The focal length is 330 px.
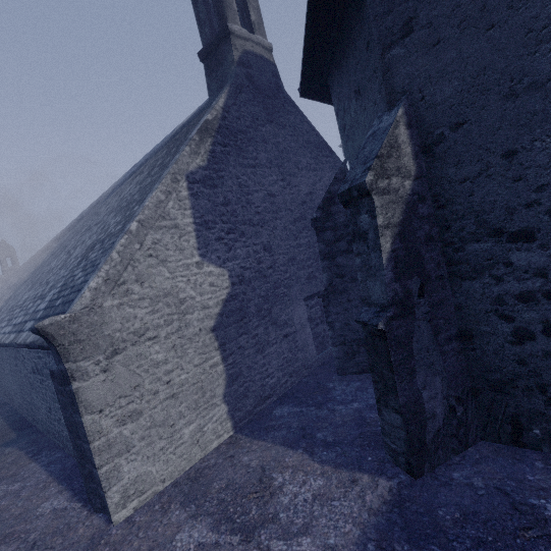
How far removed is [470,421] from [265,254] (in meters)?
5.49

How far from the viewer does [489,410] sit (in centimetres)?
481

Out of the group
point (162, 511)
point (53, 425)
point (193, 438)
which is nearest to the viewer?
point (162, 511)

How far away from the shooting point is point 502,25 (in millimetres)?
3956

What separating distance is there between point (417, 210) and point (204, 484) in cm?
547

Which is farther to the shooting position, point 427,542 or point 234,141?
point 234,141

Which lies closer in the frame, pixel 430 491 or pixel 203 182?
pixel 430 491

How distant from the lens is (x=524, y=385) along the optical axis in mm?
4484

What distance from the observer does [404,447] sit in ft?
14.9

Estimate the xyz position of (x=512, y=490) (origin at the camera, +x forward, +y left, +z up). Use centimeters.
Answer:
(399, -285, -259)

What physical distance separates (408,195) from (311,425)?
182 inches

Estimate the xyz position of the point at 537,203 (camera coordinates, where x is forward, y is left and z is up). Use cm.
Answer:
(405, -310, 85)

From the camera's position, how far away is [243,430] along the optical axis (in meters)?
6.82

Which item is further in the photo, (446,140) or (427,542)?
(446,140)

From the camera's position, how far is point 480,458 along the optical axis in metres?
4.61

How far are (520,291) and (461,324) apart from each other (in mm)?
842

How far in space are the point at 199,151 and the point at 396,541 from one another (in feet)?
24.5

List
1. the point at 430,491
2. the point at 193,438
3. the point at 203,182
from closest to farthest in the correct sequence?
the point at 430,491
the point at 193,438
the point at 203,182

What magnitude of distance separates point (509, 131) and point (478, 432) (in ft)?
13.6

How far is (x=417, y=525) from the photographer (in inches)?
149

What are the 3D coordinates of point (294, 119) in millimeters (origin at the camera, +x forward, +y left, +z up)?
(10468, -580, 4900)

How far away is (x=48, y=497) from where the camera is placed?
5910mm

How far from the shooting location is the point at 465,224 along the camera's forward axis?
14.9 ft
